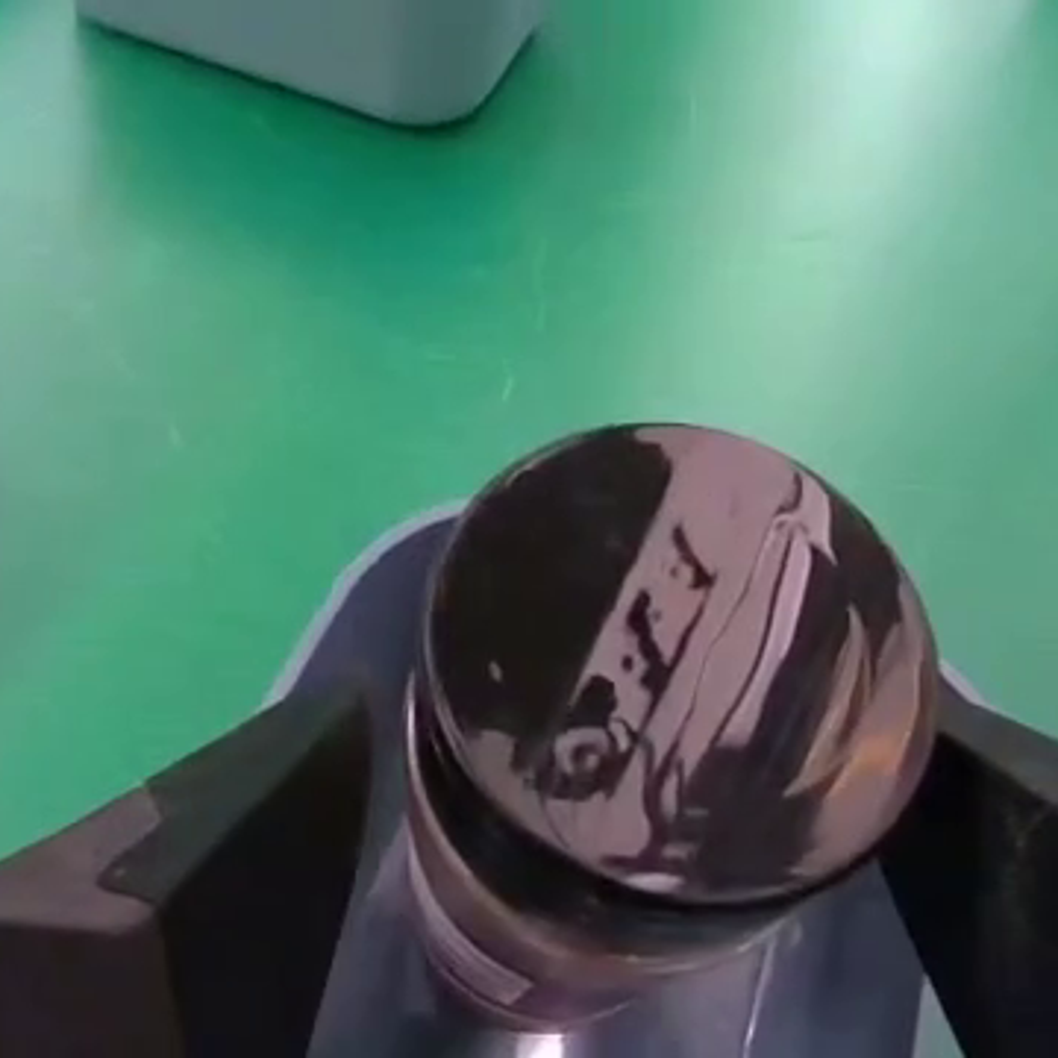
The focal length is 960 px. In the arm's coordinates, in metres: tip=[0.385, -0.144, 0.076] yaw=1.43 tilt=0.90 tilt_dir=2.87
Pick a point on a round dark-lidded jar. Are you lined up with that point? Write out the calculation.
Round dark-lidded jar: pixel (674, 692)
Going straight down, the gripper lands at: (617, 703)
Offset right in the picture: about -0.004 m
Offset up in the picture: about -0.012 m
Picture right, in the arm's axes = (cos(yaw), sin(yaw)) = (cos(1.43), sin(1.43)) = (0.140, 0.990)
Picture up, in the arm's axes = (-sin(yaw), cos(yaw)) = (-0.990, 0.140)
Move = offset right * picture right + offset up * picture up = -0.004 * (0.140, 0.990) + (-0.012) * (-0.990, 0.140) = (0.011, -0.006) m
New position = tip + move = (0.385, -0.144) + (0.011, -0.006) = (0.396, -0.150) m
Distance to move = sqrt(0.011^2 + (-0.006)^2) = 0.013 m
Lined up (within 0.02 m)? 0.013 < 0.02, so yes
